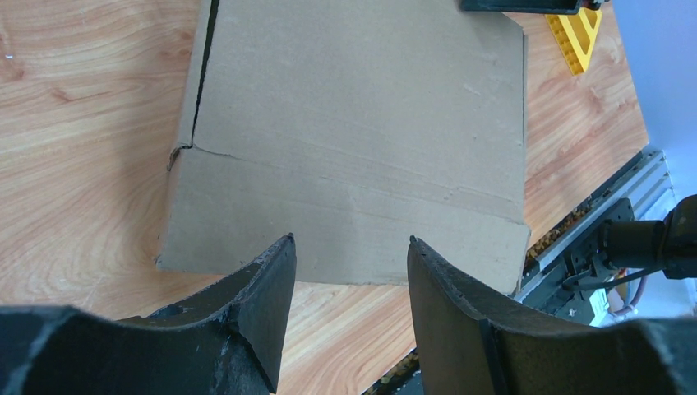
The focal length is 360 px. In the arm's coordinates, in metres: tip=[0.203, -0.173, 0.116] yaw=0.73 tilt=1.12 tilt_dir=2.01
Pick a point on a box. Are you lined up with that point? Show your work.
Box: at (349, 147)
Going straight down, the gripper lands at: (270, 246)
Offset right in the image ≈ 0.026 m
Offset up in the image ≈ 0.057 m
Image right, in the arm's axes = (cos(yaw), sin(yaw)) = (cos(0.73), sin(0.73)) = (0.745, 0.667)
Image up, in the arm's axes = (-sin(yaw), cos(yaw)) = (-0.667, 0.745)
Move = offset right × image right + offset up × image up = 0.026 × (0.745, 0.667) + 0.057 × (-0.667, 0.745) = (-0.019, 0.060) m
New position = tip + move = (0.203, -0.173) + (-0.019, 0.060) = (0.184, -0.113) m
Length of the move = √((-0.019)² + 0.060²) = 0.063 m
Lined up (within 0.02 m)? 0.063 ≥ 0.02, so no
